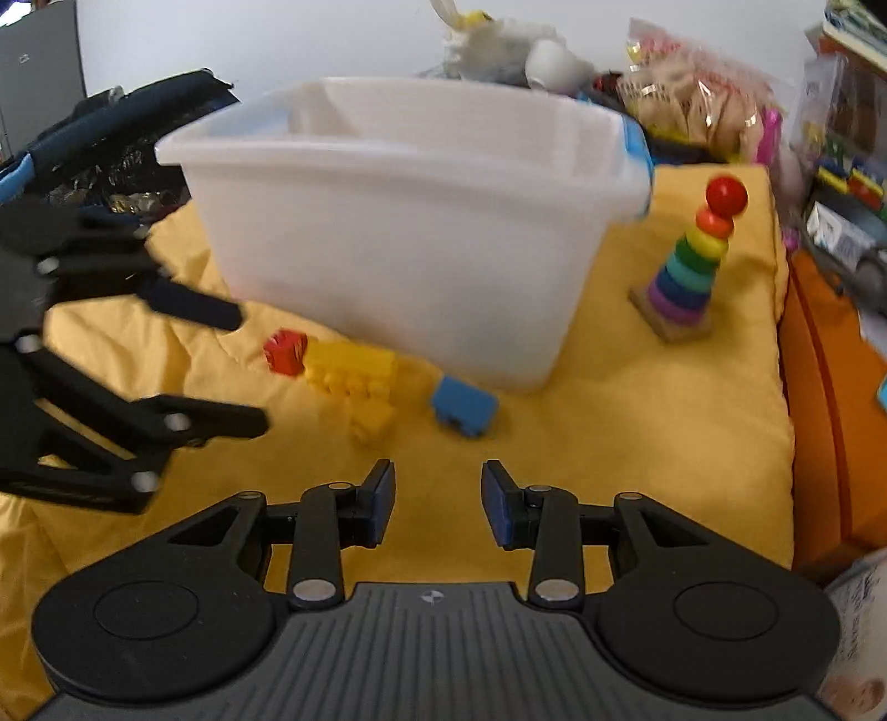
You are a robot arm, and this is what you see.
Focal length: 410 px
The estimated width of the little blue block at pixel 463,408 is 3.1 cm.
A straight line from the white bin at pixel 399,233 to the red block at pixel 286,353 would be 9.4 cm long.
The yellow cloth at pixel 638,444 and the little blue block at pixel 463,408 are 9.5 cm apart.
